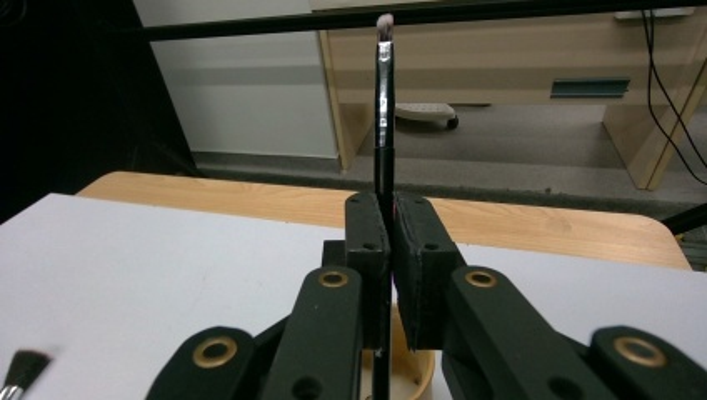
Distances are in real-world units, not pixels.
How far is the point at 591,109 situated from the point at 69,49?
2.29 metres

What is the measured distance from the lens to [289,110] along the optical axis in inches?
60.11

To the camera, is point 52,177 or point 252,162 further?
point 252,162

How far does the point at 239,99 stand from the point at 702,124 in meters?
1.69

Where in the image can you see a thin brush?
(384, 100)

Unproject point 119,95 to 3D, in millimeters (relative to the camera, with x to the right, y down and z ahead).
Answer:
(-872, -388, 1344)

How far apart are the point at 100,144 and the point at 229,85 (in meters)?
0.54

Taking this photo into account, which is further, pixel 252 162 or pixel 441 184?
pixel 252 162

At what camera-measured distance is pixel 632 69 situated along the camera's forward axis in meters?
1.11

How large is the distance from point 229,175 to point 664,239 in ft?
5.42

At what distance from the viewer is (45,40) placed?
3.853 ft

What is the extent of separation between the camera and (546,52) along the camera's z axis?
1160mm

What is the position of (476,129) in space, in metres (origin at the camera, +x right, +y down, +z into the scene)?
(0.626, -0.358, 1.837)

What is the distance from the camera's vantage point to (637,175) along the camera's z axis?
4.425 ft

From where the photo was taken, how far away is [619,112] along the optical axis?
152.2cm

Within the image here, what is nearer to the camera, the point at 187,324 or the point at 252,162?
the point at 187,324

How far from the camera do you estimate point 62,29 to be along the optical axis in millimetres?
1214

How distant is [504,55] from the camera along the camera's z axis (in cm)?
120.3
